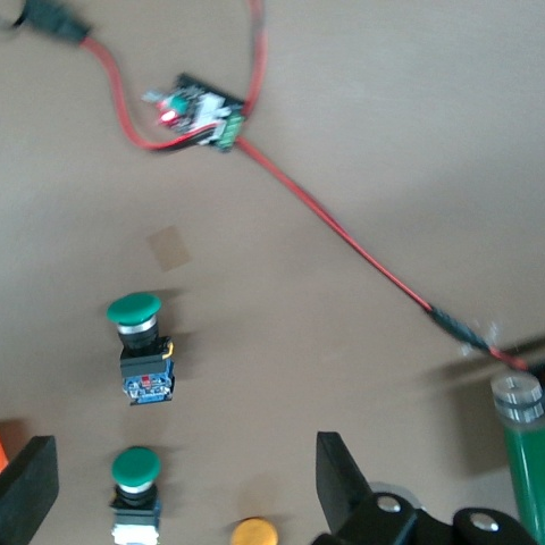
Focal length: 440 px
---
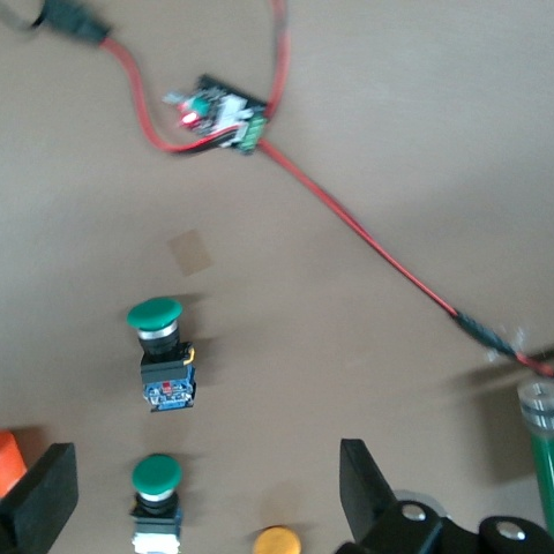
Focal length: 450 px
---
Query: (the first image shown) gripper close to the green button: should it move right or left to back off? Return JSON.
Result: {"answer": "right"}
